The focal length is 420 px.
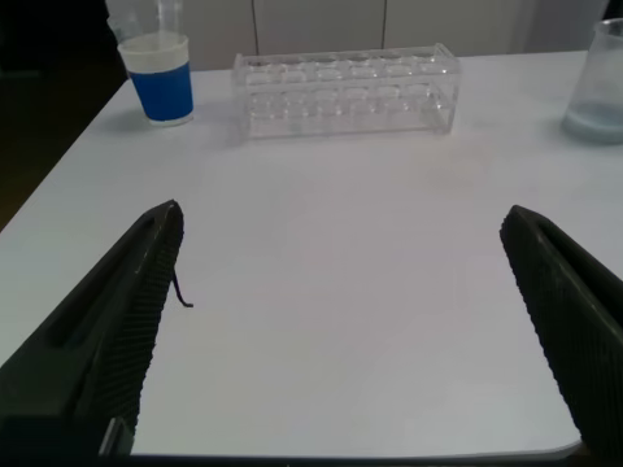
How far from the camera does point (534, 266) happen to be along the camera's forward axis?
0.102m

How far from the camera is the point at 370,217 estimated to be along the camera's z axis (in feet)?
1.185

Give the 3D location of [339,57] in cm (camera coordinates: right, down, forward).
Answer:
(3.2, -20.3, 48.2)

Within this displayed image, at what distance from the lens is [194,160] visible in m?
0.445

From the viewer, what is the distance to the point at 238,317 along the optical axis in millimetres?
284

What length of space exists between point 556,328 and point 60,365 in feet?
0.319

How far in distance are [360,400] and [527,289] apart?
157 millimetres

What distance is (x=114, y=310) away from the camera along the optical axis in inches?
3.02

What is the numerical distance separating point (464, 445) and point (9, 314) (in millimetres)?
306

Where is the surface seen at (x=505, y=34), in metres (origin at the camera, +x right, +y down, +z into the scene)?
(0.492, -0.506, 1.065)

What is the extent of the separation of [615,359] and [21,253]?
0.395 meters

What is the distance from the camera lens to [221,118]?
519 mm

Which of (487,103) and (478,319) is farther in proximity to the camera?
(487,103)

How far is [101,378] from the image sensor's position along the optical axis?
0.069 metres

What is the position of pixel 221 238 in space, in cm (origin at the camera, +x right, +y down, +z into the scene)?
(-7.5, 0.4, 34.7)

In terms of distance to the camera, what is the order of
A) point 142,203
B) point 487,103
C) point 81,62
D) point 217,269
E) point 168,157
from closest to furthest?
1. point 217,269
2. point 142,203
3. point 168,157
4. point 487,103
5. point 81,62

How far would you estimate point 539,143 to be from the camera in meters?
0.447

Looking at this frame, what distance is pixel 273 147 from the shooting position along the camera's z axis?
1.507 feet

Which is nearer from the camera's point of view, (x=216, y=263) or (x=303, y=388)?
(x=303, y=388)

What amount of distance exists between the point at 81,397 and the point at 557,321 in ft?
0.307

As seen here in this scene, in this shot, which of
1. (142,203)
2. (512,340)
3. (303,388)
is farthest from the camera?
(142,203)

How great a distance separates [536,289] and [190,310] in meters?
0.237

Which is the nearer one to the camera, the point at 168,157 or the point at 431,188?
the point at 431,188
